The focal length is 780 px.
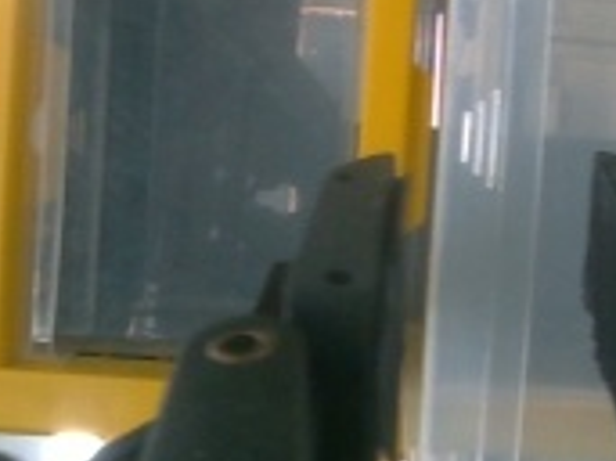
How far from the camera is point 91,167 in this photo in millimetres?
205

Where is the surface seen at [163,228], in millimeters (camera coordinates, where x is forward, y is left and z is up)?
(207, 36, 1)

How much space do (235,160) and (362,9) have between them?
1.98 inches

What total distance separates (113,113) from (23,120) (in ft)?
0.07

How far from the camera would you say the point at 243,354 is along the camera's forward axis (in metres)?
0.08

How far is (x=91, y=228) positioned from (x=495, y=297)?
138 millimetres

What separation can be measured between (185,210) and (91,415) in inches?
2.12

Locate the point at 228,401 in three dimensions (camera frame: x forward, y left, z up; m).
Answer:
(0.069, 0.006, -0.014)

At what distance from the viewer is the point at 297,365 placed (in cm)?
7.3

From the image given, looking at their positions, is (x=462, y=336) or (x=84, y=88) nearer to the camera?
(x=462, y=336)

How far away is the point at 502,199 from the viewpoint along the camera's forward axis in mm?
92

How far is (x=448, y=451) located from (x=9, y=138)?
14.4cm

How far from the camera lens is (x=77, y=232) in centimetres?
20.5

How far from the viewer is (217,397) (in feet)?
0.23

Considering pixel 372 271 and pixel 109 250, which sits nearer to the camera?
pixel 372 271

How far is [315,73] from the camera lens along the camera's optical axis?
0.654ft

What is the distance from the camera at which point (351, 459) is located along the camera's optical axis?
83 mm

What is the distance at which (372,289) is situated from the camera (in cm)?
8.2

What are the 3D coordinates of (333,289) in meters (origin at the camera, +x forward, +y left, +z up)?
(0.082, -0.003, -0.006)

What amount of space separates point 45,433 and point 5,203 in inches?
2.22
